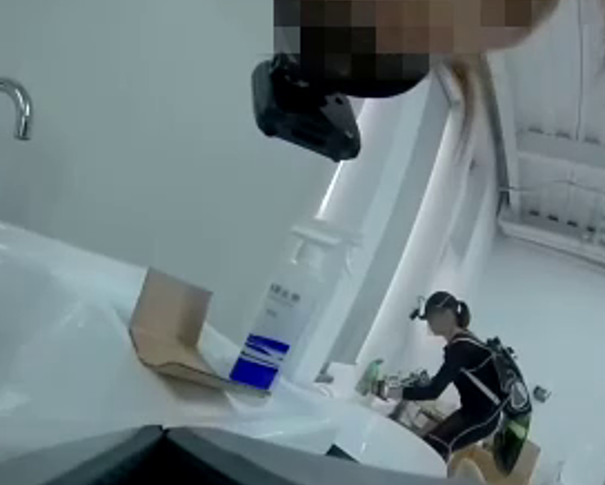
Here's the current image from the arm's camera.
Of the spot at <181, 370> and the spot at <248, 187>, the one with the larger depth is the spot at <248, 187>.
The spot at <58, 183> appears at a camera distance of 0.635 m.
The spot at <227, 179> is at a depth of 1.074 m.
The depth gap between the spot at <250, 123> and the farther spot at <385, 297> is 1.390 m.
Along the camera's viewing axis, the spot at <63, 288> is 0.462 m out.
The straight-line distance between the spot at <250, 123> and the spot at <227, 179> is 0.202 m.
